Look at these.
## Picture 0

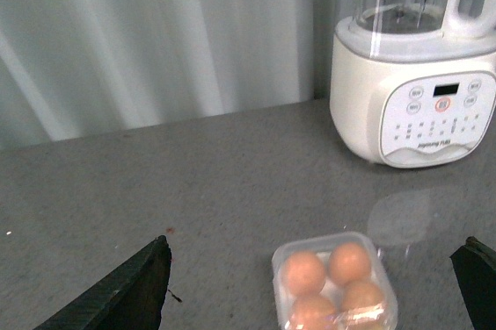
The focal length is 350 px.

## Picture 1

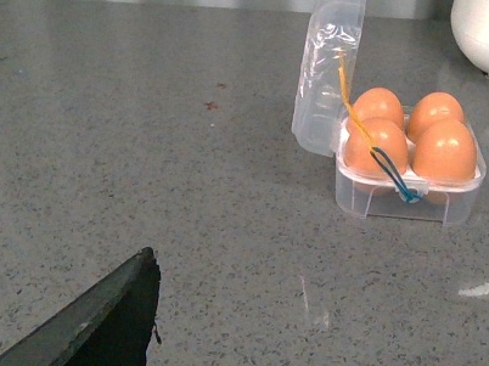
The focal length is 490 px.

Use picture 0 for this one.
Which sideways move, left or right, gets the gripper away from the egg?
Left
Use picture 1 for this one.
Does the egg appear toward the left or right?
Right
